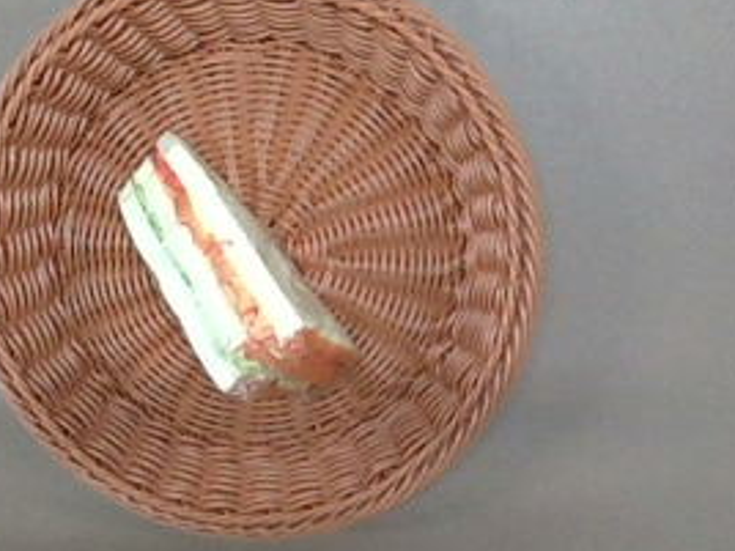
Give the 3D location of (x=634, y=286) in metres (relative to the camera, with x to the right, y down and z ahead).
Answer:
(0.147, 0.007, 0.589)

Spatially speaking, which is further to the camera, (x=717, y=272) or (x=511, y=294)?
(x=717, y=272)

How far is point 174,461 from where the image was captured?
22.72 inches

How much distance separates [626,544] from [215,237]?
0.982 ft

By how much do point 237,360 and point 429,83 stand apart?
174 mm

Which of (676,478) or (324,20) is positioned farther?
(676,478)

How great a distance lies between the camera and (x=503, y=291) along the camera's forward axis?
1.786 ft

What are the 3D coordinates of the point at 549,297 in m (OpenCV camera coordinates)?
(0.101, 0.013, 0.591)

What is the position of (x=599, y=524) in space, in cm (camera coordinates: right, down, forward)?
(13.5, 14.5, 60.5)

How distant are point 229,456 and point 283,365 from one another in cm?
12.9

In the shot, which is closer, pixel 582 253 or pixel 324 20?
pixel 324 20

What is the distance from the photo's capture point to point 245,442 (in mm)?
589

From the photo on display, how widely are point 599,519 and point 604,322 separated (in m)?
0.12

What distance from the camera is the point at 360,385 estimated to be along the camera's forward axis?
58.4 centimetres

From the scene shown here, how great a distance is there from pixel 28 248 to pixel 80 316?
0.153 feet

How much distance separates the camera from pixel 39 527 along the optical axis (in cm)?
61.2

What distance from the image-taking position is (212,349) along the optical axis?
481mm

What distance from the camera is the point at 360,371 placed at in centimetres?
58.4

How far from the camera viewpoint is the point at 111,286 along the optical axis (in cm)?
58.3

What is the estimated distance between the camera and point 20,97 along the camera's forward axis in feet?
1.75

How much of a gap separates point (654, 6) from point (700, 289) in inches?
5.93
